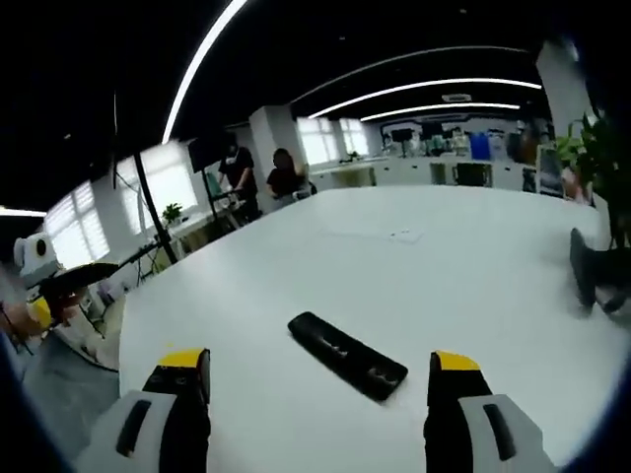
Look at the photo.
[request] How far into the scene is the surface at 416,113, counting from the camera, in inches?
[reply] 141.6
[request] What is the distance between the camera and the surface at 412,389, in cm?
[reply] 14.0
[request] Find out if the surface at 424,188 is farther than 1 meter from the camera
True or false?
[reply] False.
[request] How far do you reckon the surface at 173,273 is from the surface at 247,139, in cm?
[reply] 378.8
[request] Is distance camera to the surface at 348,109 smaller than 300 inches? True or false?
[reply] True.
